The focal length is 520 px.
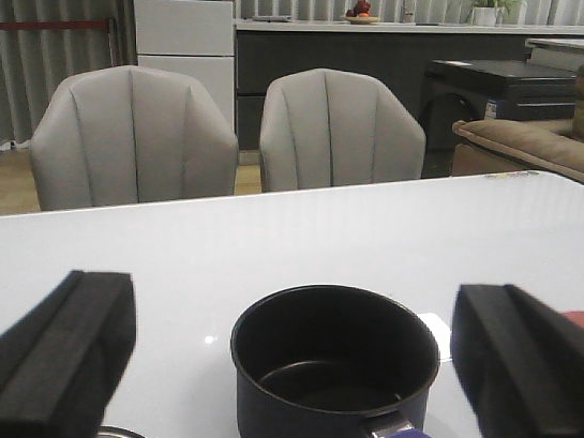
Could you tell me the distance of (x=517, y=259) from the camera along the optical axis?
2.548 feet

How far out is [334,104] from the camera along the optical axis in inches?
57.73

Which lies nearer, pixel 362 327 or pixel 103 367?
pixel 103 367

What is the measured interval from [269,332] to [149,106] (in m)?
0.98

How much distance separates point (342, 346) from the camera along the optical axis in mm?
523

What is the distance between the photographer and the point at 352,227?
0.86 metres

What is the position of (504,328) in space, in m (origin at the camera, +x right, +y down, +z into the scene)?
(0.037, 0.019, 0.092)

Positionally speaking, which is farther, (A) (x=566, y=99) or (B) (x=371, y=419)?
(A) (x=566, y=99)

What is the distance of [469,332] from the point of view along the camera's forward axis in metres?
0.10

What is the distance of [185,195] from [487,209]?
0.76 metres

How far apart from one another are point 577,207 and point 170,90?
3.184 feet

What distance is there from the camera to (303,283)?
694 mm

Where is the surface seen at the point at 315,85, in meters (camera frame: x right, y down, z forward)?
(0.066, -0.377, 1.458)

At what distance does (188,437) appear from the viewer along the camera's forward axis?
1.490 feet

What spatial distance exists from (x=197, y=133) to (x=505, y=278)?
33.82 inches

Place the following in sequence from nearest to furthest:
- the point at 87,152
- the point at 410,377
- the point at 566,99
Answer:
the point at 410,377 → the point at 87,152 → the point at 566,99

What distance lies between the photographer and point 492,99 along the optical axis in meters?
2.06

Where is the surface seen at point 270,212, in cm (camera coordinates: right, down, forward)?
(-3.7, -1.1, 90.7)

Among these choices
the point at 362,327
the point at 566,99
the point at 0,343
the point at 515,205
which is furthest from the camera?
the point at 566,99

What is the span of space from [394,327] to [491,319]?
15.65 inches

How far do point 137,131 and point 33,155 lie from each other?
0.26 metres

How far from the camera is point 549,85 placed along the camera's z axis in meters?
2.01

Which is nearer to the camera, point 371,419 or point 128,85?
point 371,419
